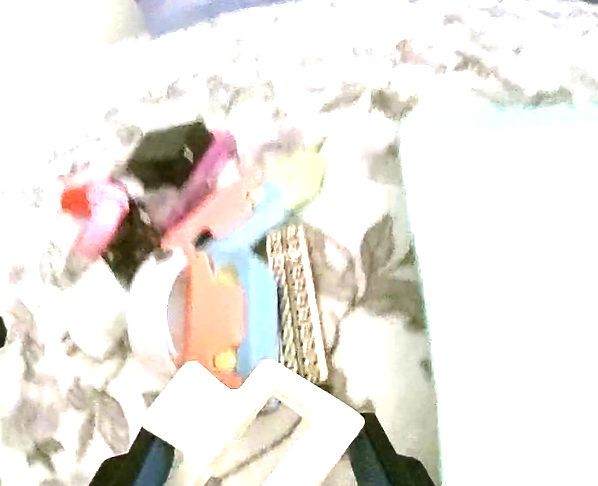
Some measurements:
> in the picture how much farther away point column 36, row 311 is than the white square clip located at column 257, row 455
87 millimeters
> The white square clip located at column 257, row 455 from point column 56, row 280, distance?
198 millimeters
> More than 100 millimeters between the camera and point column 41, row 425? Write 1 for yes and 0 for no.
1
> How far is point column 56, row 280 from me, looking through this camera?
253 millimeters
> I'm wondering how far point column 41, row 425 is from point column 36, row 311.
88 millimeters
